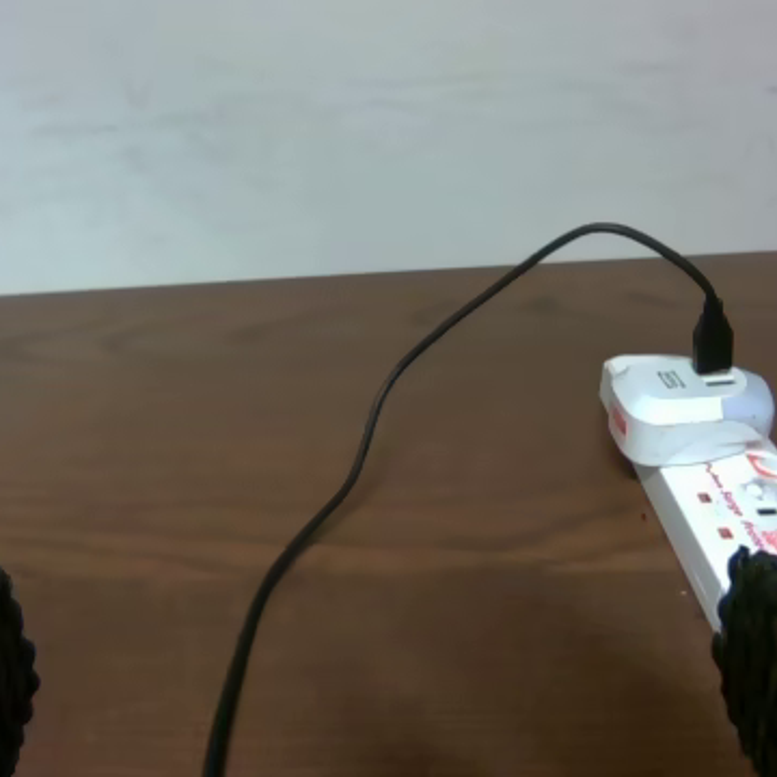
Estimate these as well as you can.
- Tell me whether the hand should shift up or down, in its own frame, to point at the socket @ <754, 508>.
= down
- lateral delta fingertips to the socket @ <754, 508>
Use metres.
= right 0.167
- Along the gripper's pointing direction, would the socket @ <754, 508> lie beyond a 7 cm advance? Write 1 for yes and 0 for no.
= 1
